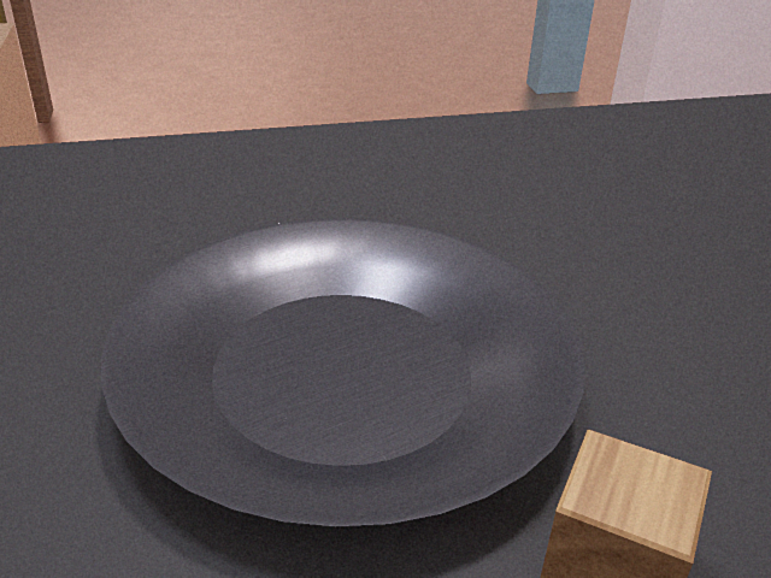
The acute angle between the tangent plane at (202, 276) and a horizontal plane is 25 deg.
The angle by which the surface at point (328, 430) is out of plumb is 90 deg.
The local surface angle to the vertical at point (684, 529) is 90 deg.
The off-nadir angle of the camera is 55 deg.
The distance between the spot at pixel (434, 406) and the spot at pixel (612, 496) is 79 mm.
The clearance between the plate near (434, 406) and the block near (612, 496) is 8 mm.
